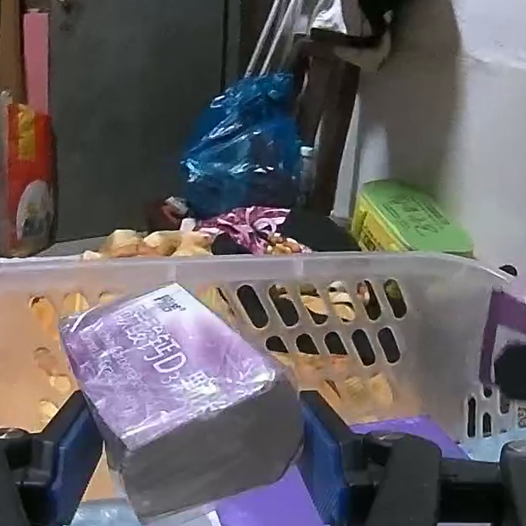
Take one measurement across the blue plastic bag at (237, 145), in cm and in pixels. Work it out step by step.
Real size ≈ 28.8 cm
Endpoints: (186, 153), (298, 137)
Size in the image = √((298 - 186)² + (153 - 137)²) = 113 px
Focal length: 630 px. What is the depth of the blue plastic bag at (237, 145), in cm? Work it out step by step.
Distance = focal length · real size / size in the image = 630 · 28.8 / 113 = 160.6 cm
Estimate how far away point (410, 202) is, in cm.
125.9
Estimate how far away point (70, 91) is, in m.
2.500
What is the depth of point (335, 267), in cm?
30.9
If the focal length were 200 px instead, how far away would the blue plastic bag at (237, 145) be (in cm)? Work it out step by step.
Distance = focal length · real size / size in the image = 200 · 28.8 / 113 = 51.0 cm
